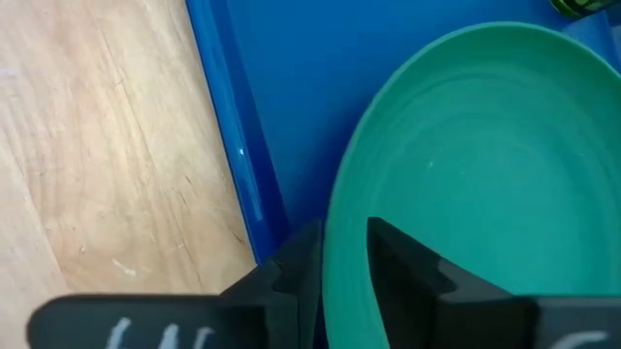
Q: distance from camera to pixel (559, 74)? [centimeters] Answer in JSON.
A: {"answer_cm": 16.5}
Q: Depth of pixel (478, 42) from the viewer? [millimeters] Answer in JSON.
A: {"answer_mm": 148}
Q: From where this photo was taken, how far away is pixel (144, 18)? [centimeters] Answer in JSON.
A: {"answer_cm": 14.3}
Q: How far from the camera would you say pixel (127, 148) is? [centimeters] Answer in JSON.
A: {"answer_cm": 13.5}
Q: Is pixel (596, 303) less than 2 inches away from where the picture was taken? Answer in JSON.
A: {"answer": true}
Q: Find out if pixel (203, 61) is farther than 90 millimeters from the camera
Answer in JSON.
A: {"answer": true}
